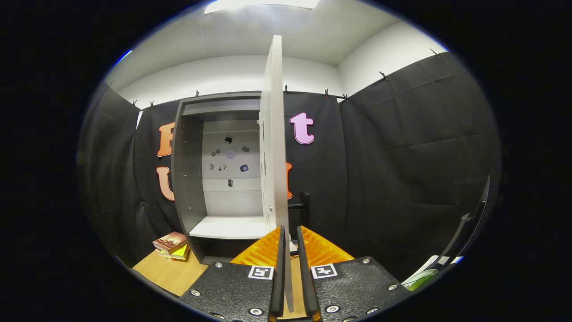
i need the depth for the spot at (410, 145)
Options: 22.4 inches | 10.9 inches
22.4 inches

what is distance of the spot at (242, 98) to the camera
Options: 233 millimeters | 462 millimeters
462 millimeters

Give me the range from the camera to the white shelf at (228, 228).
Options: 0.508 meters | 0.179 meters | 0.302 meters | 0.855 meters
0.508 meters

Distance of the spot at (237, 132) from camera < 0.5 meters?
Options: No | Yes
No

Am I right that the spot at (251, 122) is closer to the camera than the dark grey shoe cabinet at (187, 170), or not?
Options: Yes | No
No

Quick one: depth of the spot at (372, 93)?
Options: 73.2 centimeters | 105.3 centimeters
73.2 centimeters

